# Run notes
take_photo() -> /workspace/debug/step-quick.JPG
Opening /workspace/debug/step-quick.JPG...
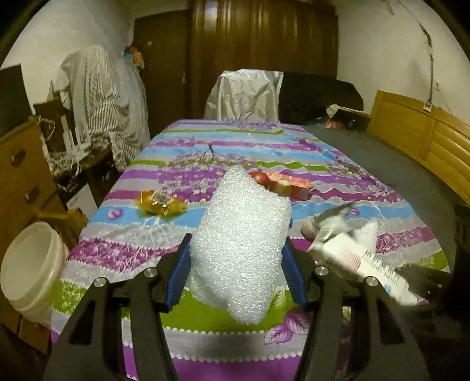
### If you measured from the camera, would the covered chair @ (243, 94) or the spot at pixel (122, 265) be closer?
the spot at pixel (122, 265)

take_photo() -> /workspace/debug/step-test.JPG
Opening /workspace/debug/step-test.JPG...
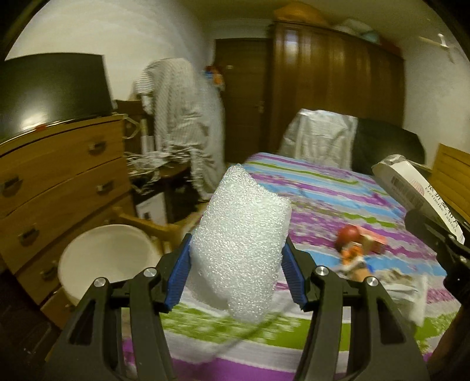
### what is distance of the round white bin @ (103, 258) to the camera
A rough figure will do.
37 centimetres

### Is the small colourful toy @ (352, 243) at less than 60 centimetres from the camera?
yes

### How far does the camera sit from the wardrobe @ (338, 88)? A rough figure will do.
164 centimetres

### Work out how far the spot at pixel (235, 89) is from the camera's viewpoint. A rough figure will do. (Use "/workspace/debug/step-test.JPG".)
236 centimetres

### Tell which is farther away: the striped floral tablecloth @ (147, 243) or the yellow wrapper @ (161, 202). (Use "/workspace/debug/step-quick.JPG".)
the yellow wrapper

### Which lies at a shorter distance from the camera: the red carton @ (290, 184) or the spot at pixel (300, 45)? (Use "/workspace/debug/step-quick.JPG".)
the red carton @ (290, 184)

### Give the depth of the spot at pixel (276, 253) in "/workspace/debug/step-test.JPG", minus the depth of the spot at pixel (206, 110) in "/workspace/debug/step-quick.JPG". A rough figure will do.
-168 centimetres

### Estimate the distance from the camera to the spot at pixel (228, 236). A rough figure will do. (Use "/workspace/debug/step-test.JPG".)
10 centimetres

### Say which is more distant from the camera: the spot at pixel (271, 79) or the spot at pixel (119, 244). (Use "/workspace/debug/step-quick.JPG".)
the spot at pixel (271, 79)

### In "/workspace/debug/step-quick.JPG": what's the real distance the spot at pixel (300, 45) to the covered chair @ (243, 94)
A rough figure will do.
122 centimetres

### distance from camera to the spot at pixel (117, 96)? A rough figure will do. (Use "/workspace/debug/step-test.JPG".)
95 centimetres

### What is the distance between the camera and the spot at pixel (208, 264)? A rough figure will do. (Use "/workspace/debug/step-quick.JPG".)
10 centimetres

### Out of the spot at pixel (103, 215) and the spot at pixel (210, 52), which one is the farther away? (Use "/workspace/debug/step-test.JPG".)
the spot at pixel (210, 52)

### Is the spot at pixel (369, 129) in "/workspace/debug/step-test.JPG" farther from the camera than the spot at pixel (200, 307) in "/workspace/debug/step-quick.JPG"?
yes

